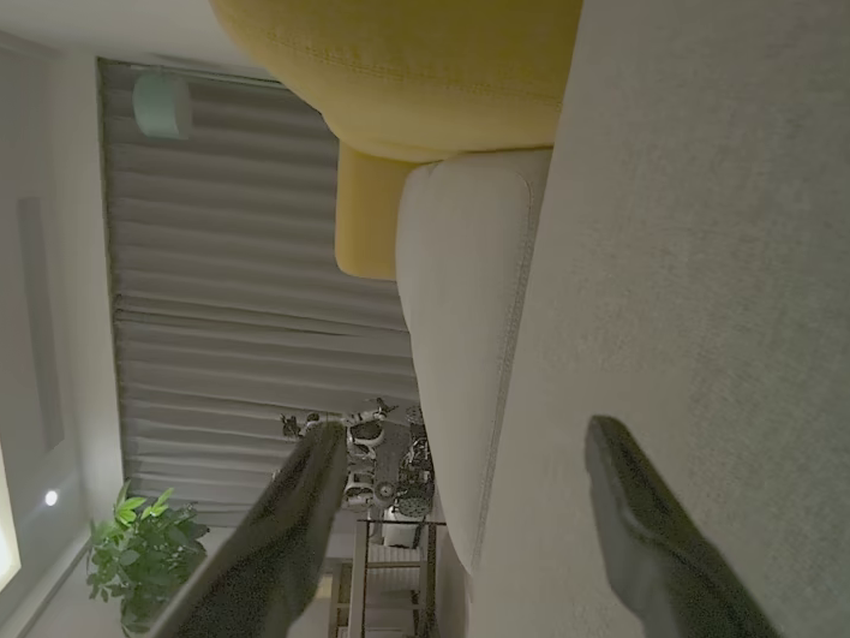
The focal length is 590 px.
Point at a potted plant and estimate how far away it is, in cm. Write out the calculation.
Location: (145, 555)
Opposite edges: (101, 598), (177, 506)
Span in the image = √((177 - 101)² + (598 - 506)²) = 119 px
Real span ≈ 72.3 cm
Distance from the camera = focal length · real span / span in the image = 590 · 72.3 / 119 = 358.5 cm
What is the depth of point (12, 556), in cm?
326.7
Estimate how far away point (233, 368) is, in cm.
399.9
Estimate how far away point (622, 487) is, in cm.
9.0
